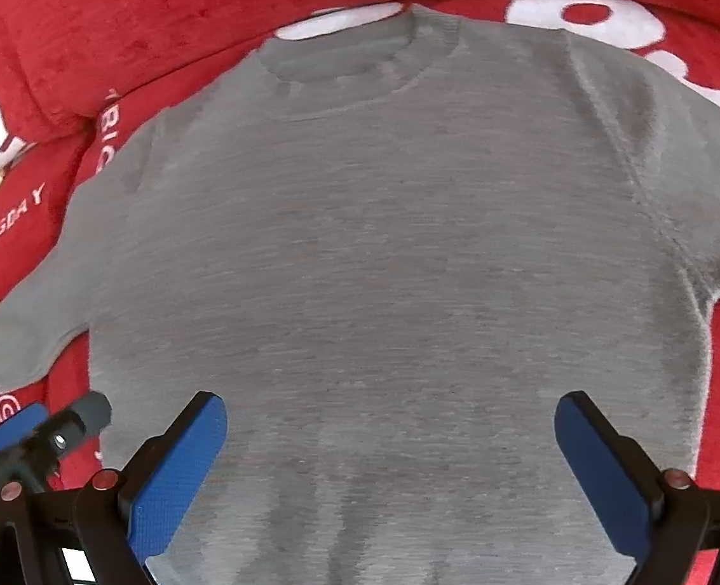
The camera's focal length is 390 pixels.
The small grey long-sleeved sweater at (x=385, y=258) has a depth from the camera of 8.3 inches.
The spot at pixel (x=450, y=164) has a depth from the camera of 8.2 inches.
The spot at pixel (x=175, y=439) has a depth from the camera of 3.4 inches.
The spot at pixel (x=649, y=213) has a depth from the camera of 6.6 inches.
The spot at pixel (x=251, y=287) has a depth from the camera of 9.0 inches.
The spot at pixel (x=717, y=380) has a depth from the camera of 5.8 inches.
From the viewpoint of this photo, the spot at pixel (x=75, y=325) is 10.8 inches away.
